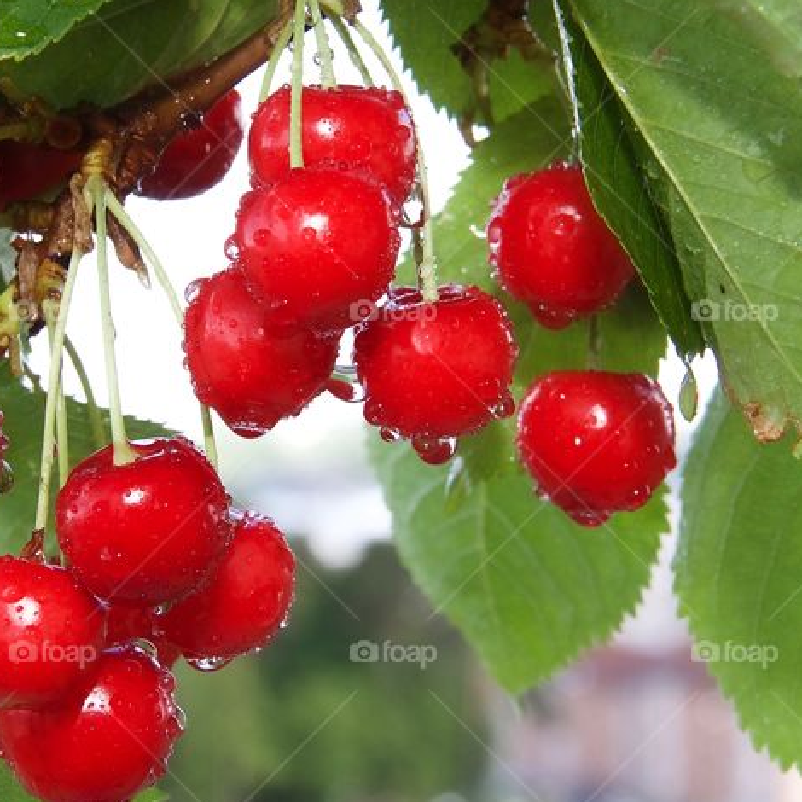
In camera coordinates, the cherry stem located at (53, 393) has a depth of 0.273 metres.
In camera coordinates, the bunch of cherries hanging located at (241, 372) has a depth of 0.267 metres.
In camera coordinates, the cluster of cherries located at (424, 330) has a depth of 0.271 metres.
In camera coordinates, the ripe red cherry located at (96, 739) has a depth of 0.269 metres.
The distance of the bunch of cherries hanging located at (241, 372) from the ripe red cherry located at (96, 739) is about 0.045 metres.
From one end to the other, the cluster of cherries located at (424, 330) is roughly 0.056 metres.
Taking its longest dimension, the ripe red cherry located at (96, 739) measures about 0.020 metres.
